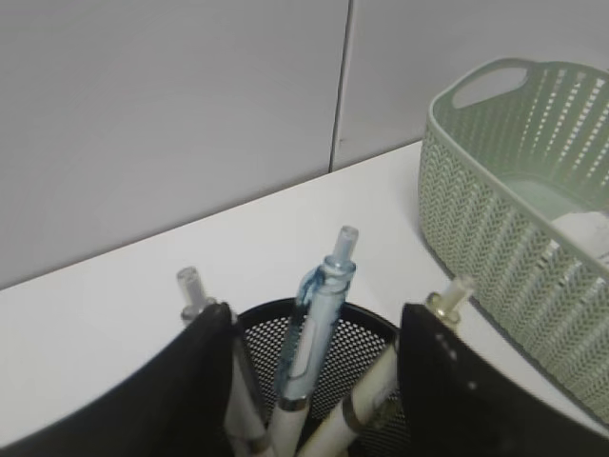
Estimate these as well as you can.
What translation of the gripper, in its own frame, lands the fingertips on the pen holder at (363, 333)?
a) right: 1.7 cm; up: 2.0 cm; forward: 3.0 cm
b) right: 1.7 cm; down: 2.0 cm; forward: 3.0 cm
b) right: 1.7 cm; down: 2.0 cm; forward: 3.0 cm
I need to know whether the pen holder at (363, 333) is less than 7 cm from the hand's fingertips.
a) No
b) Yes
b) Yes
